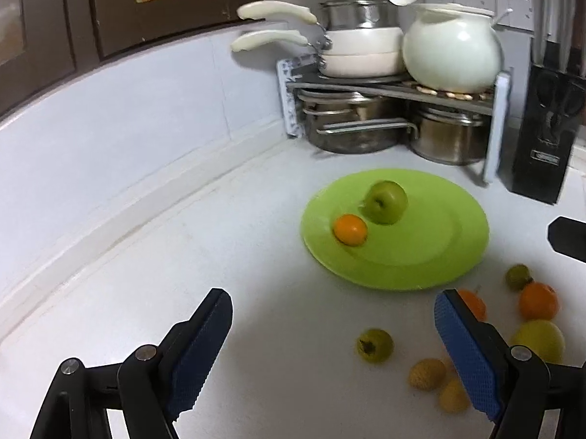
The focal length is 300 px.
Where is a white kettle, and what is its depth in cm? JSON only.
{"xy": [453, 48], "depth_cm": 32.9}
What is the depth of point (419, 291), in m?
0.281
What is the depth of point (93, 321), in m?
0.257
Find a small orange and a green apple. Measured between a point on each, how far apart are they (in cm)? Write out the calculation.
Small orange: pixel (350, 229), depth: about 32.1 cm
Green apple: pixel (386, 202), depth: about 33.7 cm
Gap across the image: about 5.2 cm
Depth gap = 33.7 - 32.1 = 1.6 cm
Distance = sqrt(gap across the image^2 + depth gap^2) = sqrt(5.2^2 + 1.6^2) = 5.4 cm
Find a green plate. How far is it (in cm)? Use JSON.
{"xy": [434, 252], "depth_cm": 31.4}
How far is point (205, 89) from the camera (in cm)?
43.9
